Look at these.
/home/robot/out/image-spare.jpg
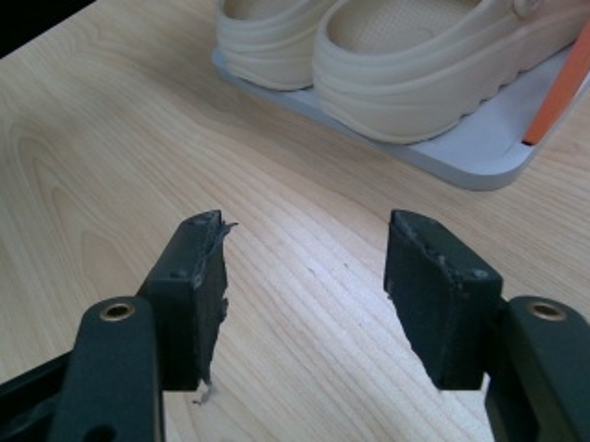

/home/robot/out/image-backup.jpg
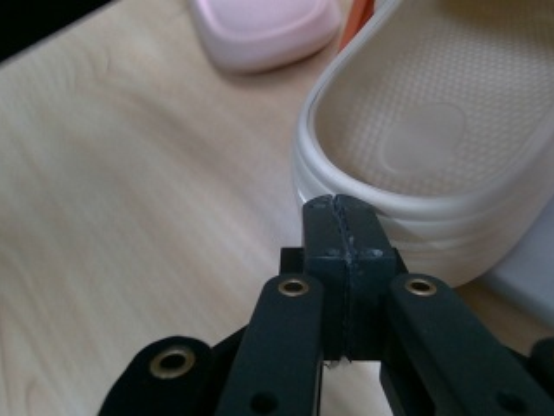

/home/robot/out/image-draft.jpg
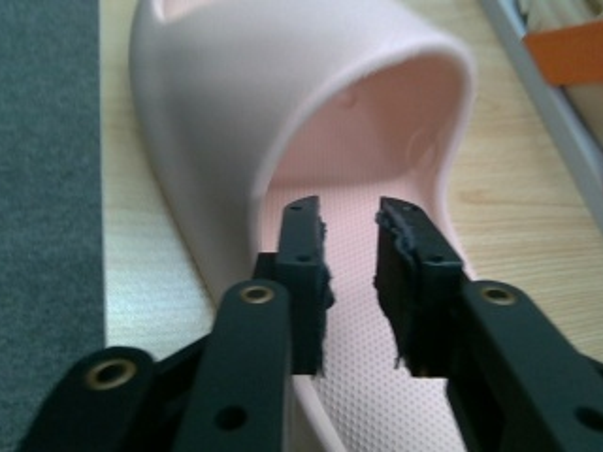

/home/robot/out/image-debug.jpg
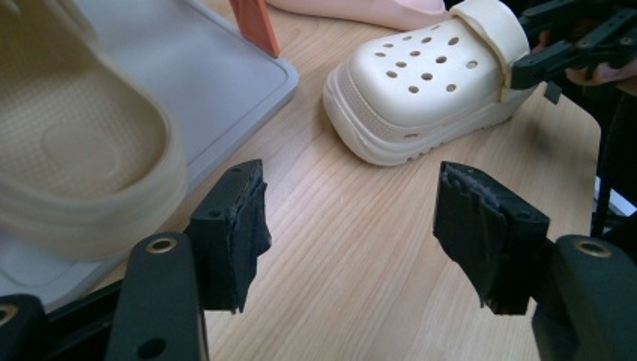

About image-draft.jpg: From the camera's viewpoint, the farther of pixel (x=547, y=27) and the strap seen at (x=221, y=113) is pixel (x=547, y=27).
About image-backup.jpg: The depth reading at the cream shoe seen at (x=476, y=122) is 13.3 centimetres.
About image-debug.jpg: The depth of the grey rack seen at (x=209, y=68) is 25.5 centimetres.
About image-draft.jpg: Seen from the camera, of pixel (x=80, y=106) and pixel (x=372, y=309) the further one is pixel (x=80, y=106).
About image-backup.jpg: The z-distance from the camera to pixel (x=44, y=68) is 29.8 centimetres.
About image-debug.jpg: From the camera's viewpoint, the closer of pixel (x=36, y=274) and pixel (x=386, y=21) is pixel (x=36, y=274).
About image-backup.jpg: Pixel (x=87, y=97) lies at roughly 26.5 centimetres from the camera.
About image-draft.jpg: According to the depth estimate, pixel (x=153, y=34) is 15.1 centimetres from the camera.
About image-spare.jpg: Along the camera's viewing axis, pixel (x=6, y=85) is 38.9 centimetres out.
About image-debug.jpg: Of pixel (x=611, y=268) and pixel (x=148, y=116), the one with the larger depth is pixel (x=148, y=116).
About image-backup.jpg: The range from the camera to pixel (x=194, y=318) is 16.0 centimetres.
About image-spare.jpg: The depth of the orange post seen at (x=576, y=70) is 18.7 centimetres.
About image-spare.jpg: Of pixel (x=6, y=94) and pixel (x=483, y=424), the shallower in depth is pixel (x=483, y=424).
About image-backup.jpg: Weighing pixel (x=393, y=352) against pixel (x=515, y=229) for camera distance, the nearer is pixel (x=393, y=352).
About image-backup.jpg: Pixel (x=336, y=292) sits 8.0 centimetres from the camera.
